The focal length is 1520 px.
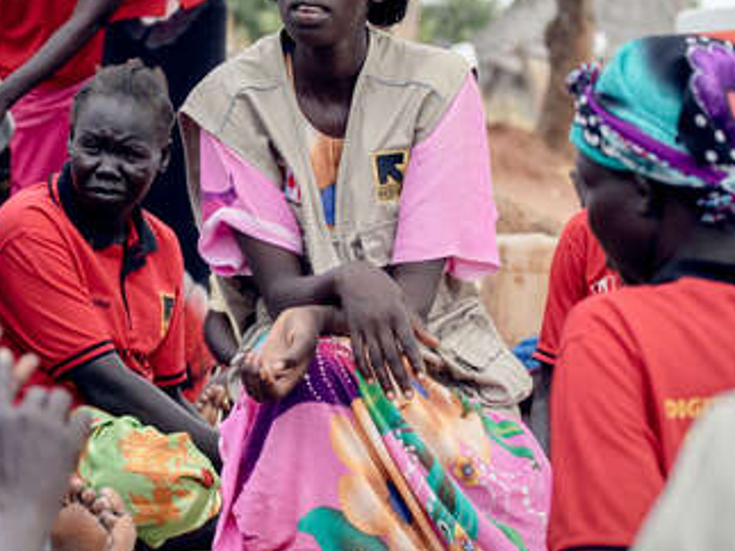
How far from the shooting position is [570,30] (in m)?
18.4

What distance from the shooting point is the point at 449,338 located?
366cm

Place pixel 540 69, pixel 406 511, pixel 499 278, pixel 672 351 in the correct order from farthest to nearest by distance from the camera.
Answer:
1. pixel 540 69
2. pixel 499 278
3. pixel 406 511
4. pixel 672 351

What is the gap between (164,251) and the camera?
16.4 ft

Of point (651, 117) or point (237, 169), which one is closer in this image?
point (651, 117)

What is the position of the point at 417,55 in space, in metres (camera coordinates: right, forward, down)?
(0.12, 3.75, -0.54)

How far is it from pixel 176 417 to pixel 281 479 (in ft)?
3.74

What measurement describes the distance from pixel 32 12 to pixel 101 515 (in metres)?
2.80

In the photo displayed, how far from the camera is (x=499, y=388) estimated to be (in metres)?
3.63

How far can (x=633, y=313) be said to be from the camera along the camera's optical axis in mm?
2209

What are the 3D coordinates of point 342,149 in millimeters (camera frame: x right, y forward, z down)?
(-61, 3693, -306)

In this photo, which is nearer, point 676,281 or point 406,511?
point 676,281

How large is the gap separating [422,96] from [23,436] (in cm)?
204

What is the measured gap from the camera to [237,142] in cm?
366

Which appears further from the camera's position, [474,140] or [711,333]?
[474,140]

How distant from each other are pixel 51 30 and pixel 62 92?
1.15 feet

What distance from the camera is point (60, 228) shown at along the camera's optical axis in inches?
180

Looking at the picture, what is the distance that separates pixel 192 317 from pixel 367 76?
1.95 meters

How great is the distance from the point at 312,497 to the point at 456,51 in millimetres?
1311

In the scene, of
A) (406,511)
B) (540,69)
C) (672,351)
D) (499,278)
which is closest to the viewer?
(672,351)

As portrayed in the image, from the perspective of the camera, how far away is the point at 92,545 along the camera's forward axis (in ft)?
11.2

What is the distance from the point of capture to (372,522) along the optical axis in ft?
11.3

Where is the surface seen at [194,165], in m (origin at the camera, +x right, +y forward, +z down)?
(-0.44, 3.83, -0.28)
